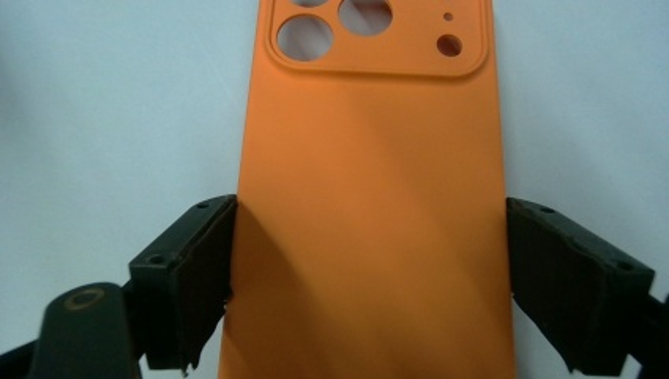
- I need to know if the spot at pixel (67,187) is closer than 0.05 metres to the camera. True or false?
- False.
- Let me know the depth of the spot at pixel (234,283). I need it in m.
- 0.083 metres.
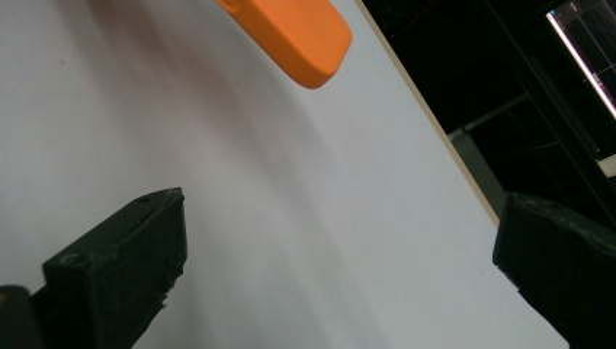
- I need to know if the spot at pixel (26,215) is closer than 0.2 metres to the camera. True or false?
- True.
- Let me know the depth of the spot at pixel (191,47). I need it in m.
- 0.194 metres.
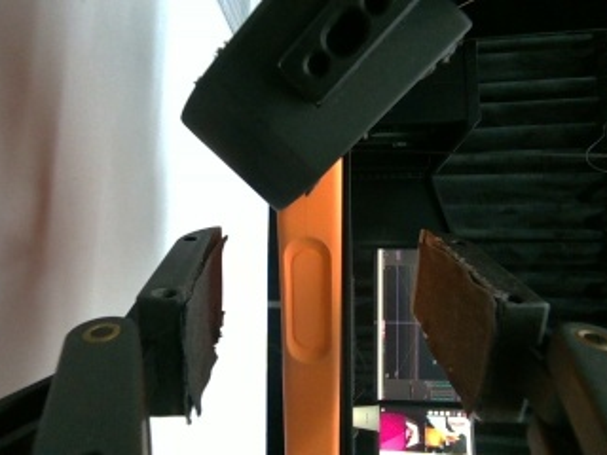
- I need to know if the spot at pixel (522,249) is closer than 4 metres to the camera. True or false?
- True.
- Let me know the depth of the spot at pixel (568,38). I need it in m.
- 1.876 metres.
